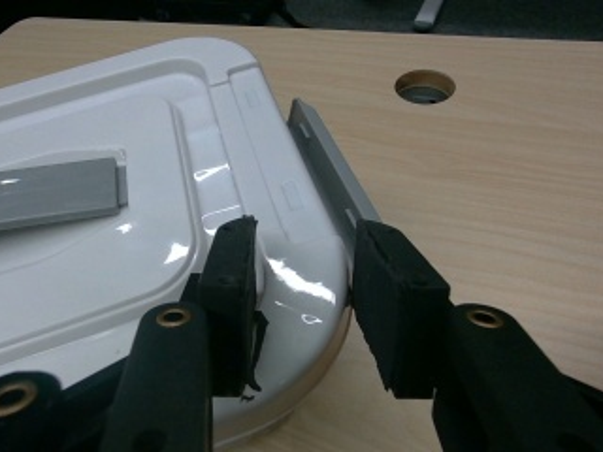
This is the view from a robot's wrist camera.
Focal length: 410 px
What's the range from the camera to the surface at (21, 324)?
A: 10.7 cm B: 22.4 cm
A
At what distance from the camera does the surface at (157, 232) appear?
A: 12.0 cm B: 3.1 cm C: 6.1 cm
A
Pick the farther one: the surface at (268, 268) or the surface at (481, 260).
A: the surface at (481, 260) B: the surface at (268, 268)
A
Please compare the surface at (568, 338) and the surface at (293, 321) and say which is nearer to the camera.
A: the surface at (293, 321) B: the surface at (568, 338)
A
